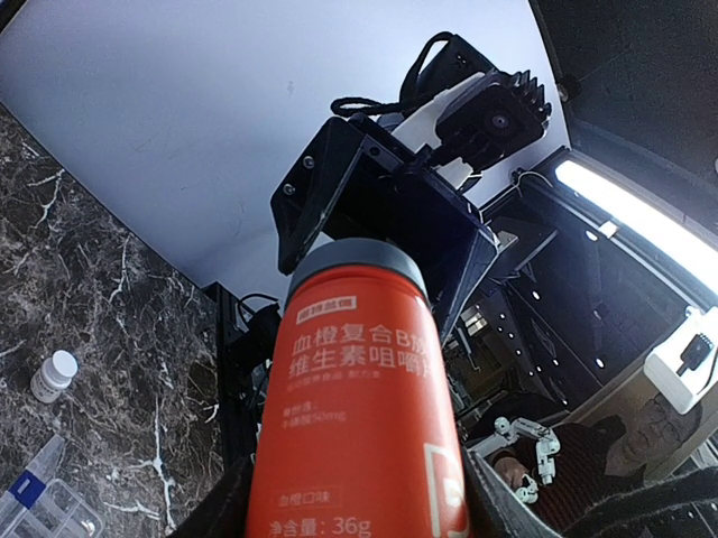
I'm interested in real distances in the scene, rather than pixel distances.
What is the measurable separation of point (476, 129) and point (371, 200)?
2.95 inches

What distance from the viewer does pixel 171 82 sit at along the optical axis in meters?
0.579

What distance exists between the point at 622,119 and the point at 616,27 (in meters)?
0.783

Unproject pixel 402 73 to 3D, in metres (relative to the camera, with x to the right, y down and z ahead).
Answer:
(0.104, -0.390, 0.689)

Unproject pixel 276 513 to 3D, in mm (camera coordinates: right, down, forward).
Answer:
(-14, 46, 62)

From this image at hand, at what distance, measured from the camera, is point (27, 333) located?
31.4 centimetres

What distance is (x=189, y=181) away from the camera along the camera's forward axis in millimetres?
692

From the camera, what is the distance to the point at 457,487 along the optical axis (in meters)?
0.071

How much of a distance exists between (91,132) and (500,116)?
2.350 ft

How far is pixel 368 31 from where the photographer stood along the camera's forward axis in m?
0.626

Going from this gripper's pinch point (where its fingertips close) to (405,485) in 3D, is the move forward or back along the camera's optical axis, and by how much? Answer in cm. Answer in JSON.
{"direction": "back", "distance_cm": 2.8}

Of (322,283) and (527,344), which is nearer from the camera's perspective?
(322,283)

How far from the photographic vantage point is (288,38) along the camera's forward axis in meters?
0.598

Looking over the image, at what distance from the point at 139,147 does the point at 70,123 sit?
15.3 cm

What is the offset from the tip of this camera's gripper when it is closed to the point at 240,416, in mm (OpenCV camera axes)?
(-183, 187, 496)

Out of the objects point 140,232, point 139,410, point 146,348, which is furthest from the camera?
point 140,232

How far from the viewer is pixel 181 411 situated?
0.474m

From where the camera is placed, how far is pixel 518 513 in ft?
0.199

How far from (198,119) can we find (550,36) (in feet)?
10.750

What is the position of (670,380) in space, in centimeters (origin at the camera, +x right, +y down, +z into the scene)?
(46.5, 15.9, 40.7)

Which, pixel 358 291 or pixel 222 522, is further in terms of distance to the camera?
pixel 358 291

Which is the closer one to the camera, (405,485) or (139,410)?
(405,485)

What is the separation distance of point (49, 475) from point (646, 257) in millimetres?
896

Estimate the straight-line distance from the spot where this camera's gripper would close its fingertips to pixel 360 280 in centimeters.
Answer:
5.5

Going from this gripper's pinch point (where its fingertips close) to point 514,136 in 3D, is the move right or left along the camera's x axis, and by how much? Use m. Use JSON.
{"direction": "right", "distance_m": 0.075}

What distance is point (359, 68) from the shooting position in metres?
0.664

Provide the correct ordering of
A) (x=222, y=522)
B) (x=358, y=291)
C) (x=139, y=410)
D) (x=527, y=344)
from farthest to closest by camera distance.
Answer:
(x=527, y=344), (x=139, y=410), (x=358, y=291), (x=222, y=522)
